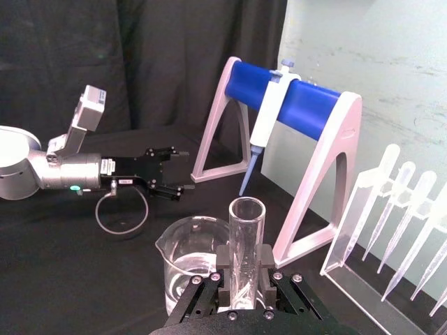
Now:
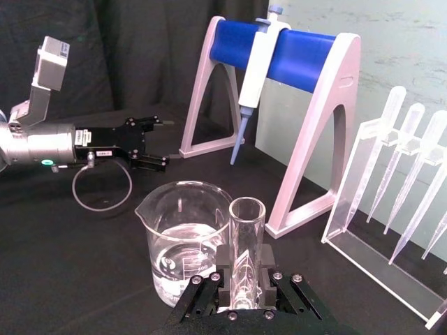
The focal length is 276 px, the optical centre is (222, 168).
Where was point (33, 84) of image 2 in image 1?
[72, 125]
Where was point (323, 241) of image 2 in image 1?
[321, 274]
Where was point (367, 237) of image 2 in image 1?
[362, 273]
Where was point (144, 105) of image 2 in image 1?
[159, 125]
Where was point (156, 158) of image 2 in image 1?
[172, 188]
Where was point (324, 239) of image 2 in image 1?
[322, 272]
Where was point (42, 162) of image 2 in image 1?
[71, 187]
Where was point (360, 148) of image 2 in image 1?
[358, 194]
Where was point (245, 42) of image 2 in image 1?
[258, 86]
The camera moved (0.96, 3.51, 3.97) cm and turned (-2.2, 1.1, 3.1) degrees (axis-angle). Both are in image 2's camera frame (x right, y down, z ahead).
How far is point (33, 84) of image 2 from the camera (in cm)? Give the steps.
Same point in image 1: (72, 125)
Lens distortion: small
Without the rotation = (72, 125) rotated by (2.2, -1.1, -3.1) degrees = (62, 122)
Shift in y = 122 − 84 = 38 px
Pixels from centre = 122 − 168 = -46 px
Depth = (focal length × move down − pixels from centre × move ahead) / shift = (276 × 3.51 − (-46) × 3.97) / 38 = (968.76 − (-182.62)) / 38 = 1151.38 / 38 = 30.3 cm
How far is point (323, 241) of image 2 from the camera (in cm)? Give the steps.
Same point in image 1: (321, 274)
Lens distortion: small
Without the rotation = (321, 274) rotated by (2.2, -1.1, -3.1) degrees = (319, 256)
Shift in y = 256 − 241 = 15 px
Pixels from centre = 256 − 168 = 88 px
Depth = (focal length × move down − pixels from centre × move ahead) / shift = (276 × 3.51 − 88 × 3.97) / 15 = (968.76 − 349.36) / 15 = 619.4 / 15 = 41.3 cm
